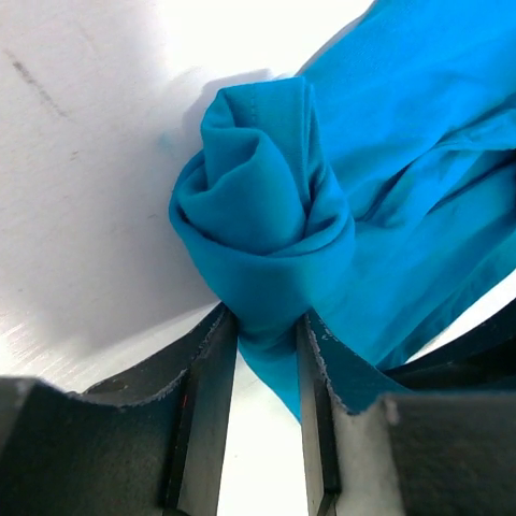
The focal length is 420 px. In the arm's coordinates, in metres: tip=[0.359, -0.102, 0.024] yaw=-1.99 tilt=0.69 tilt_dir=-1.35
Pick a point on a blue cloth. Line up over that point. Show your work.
Blue cloth: at (372, 201)
Spot straight below the gripper: (266, 310)
Error right in the image ~ 0.059 m
Error up in the image ~ 0.025 m
Image right, in the arm's axes = (cos(yaw), sin(yaw)) = (cos(-1.99), sin(-1.99)) = (-0.407, -0.913)
Image up, in the arm's axes = (-sin(yaw), cos(yaw)) = (0.913, -0.407)
Move = error right * image right + error up * image up = 0.059 * (-0.407, -0.913) + 0.025 * (0.913, -0.407) = (-0.001, -0.064) m
Target = tip + move = (0.359, -0.102) + (-0.001, -0.064) = (0.358, -0.166) m
Length of the move = sqrt((-0.001)**2 + (-0.064)**2) = 0.064 m
Lined up before moving (within 0.02 m)? 0.064 >= 0.02, so no
